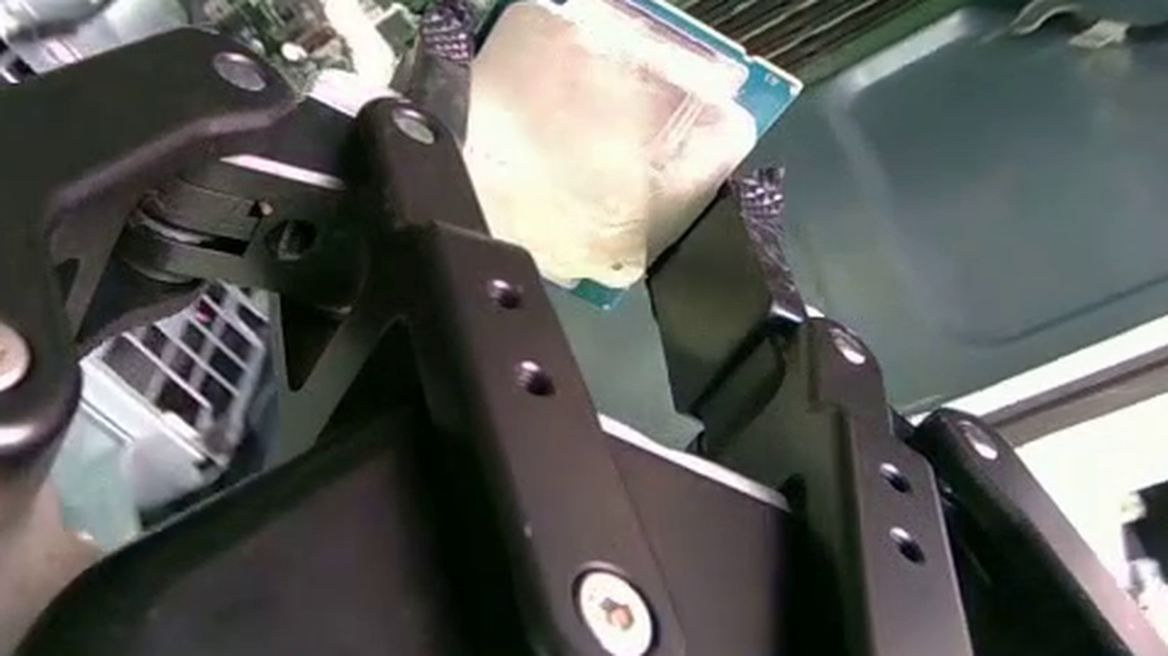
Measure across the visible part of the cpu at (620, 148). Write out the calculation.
True size ≈ 4.2 cm
Opposite edges: (471, 59), (708, 200)
Apparent size = sqrt((708 - 471)^2 + (200 - 59)^2) = 276 px
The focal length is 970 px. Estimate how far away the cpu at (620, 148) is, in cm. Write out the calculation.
Distance from the camera = focal length * true size / apparent size = 970 * 4.2 / 276 = 14.8 cm
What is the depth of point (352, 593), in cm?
6.2
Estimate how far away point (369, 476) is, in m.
0.071
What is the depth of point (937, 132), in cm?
27.3
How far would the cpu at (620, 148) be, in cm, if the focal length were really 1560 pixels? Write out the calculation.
Distance from the camera = focal length * true size / apparent size = 1560 * 4.2 / 276 = 23.7 cm
